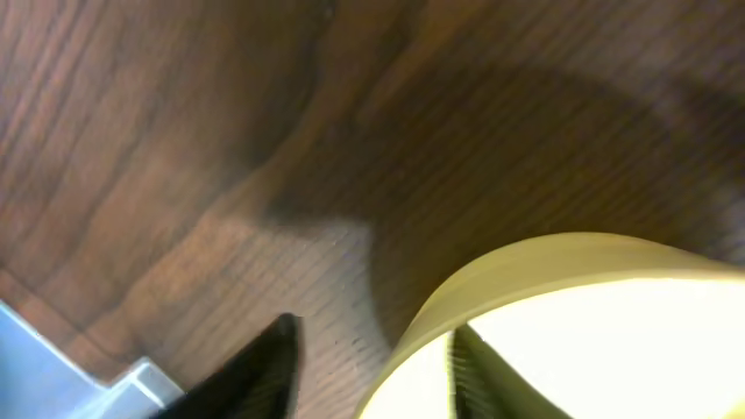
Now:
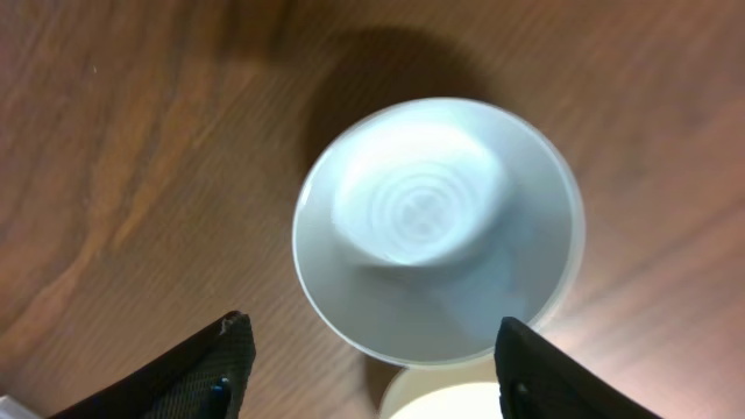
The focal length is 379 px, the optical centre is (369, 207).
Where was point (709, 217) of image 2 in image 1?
out of view
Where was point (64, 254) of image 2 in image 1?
[262, 130]
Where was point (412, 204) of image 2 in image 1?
out of view
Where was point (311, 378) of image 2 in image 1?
out of view
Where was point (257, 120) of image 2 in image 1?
out of view
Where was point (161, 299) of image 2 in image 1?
[428, 235]
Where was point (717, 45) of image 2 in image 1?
out of view
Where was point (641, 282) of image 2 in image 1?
out of view
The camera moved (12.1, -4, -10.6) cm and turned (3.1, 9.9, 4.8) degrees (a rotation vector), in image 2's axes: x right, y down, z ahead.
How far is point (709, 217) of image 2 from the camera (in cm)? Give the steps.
In image 1: out of view, so can't triangulate
Depth by eye: about 20.4 cm
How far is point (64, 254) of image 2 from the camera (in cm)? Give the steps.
In image 1: (262, 130)
Lens distortion: small
With the camera's turn undone = (262, 130) rotated by (-3.1, -9.9, -4.8) degrees = (183, 159)
Disparity in x = 183 - 64 = 119 px
Pixels from centre = 183 - 369 = -186 px
Depth = (focal length * move right - pixels from centre * move ahead) / disparity = (379 * 12.1 - (-186) * (-10.6)) / 119 = (4585.9 - 1971.6) / 119 = 2614.3 / 119 = 22.0 cm
